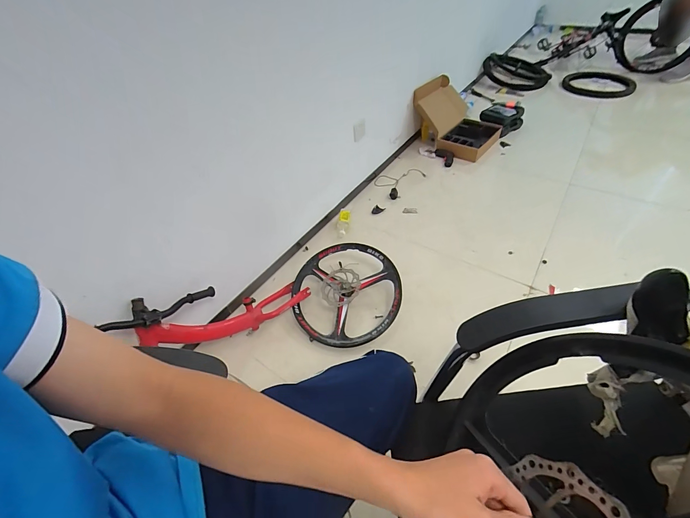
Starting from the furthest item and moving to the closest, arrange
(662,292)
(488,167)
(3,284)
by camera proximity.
(488,167) > (662,292) > (3,284)

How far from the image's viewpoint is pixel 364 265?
1.34 meters

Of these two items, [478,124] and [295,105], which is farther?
[478,124]

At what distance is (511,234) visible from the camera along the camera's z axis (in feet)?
4.64

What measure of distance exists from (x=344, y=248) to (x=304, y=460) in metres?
1.01

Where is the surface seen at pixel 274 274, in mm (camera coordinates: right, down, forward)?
(-305, 67, 1341)

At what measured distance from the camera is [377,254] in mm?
1223

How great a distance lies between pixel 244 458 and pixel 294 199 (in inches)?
48.02

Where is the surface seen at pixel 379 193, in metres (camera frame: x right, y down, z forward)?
(0.181, -0.348, 1.661)

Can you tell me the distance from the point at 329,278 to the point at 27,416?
3.290ft

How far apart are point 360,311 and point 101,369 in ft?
3.22

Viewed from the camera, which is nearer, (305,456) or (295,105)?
(305,456)

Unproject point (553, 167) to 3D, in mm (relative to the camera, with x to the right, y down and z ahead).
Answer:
(1131, -495, 1691)

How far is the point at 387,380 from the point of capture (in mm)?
480

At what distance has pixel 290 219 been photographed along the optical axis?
1.43 metres

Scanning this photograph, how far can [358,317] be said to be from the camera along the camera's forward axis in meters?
1.16

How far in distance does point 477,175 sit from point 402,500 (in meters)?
1.82

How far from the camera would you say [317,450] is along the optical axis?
0.924ft

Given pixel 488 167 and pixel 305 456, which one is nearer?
pixel 305 456

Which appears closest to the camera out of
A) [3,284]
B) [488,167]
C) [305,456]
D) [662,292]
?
[3,284]

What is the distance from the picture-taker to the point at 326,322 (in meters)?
1.18

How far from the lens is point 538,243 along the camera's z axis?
1323mm
